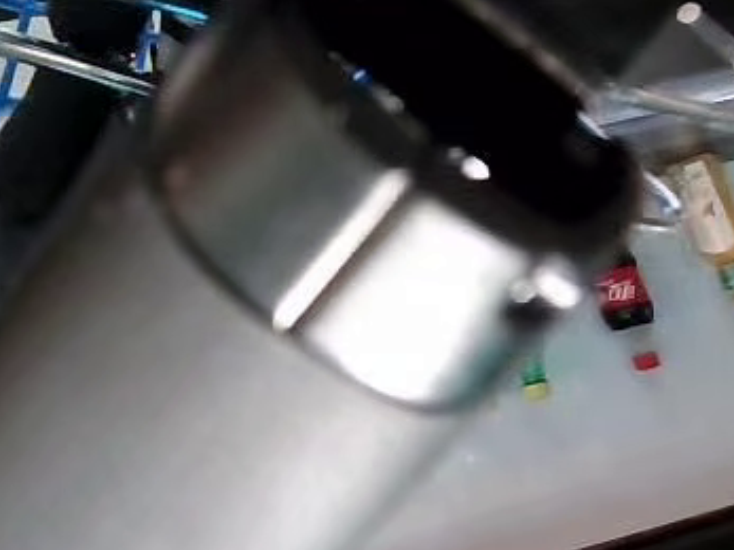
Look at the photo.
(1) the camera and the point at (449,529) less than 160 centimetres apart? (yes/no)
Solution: yes
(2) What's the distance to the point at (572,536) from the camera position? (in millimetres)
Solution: 715 millimetres
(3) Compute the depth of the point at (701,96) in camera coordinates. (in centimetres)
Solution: 54.2 centimetres
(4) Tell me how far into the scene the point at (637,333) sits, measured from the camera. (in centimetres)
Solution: 77.3 centimetres
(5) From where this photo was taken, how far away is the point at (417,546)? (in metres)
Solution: 0.714 metres
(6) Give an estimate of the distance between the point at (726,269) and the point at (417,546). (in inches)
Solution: 18.3 inches
